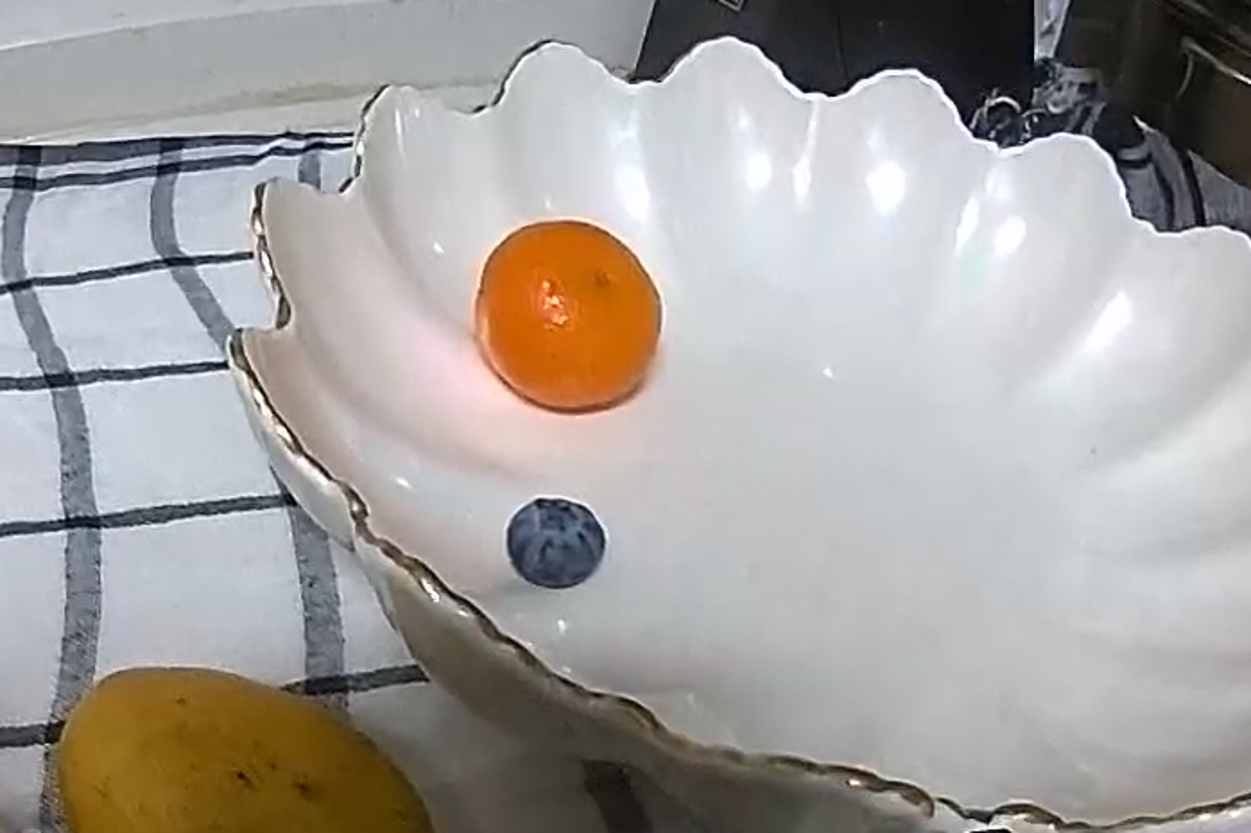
Q: From the camera's view, to catch the small orange at (x=565, y=314) before it topples sideways into the yellow fruit at (x=226, y=807), put the support on its right or left side?
Options: left | right
A: left
Q: Which side, left or right, should the arm veer to deliberately nudge the yellow fruit at (x=226, y=807)?
Options: right | left
A: left
